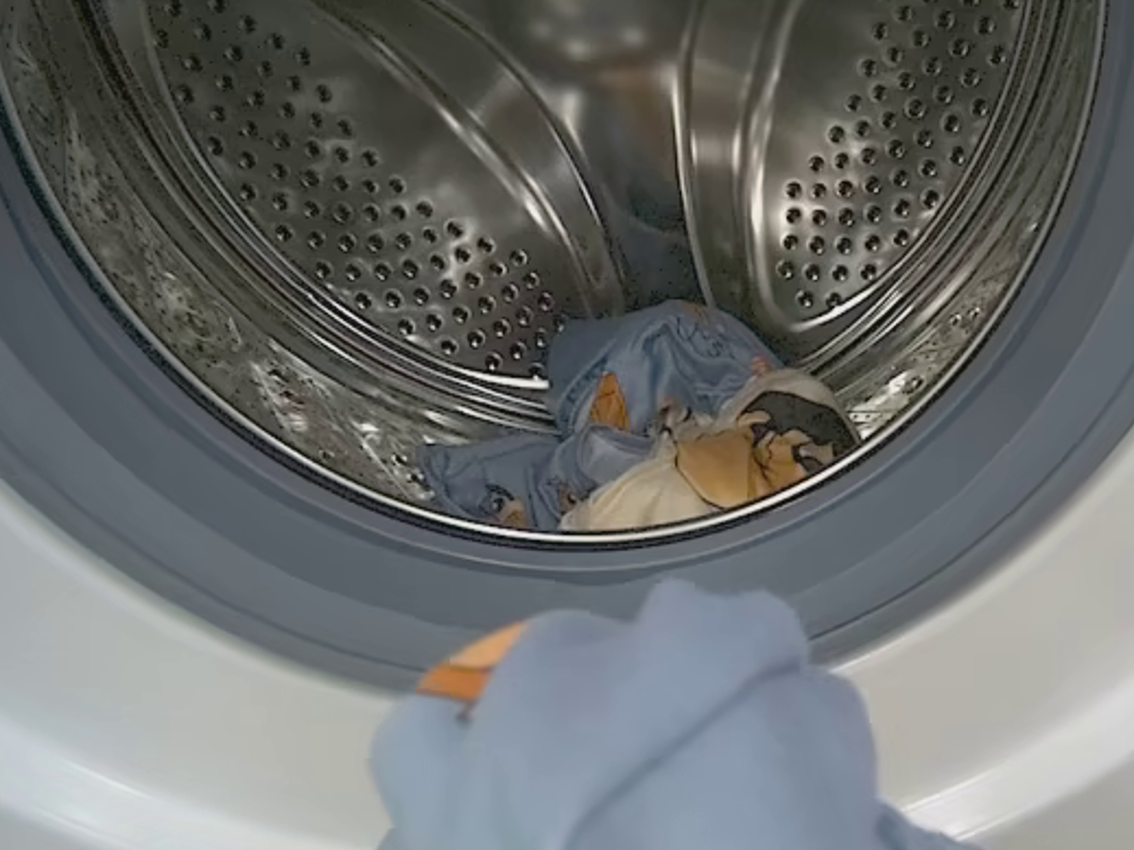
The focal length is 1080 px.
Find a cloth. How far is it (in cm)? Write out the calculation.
Pixel: (667, 372)
Edge pixels: (420, 463), (816, 382)
Span in the image = √((816 − 420)² + (463 − 382)²) = 404 px
Actual span ≈ 20.9 cm
Depth = focal length × actual span / span in the image = 1080 × 20.9 / 404 = 55.9 cm
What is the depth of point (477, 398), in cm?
60.3
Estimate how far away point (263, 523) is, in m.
0.306
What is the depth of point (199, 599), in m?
0.292
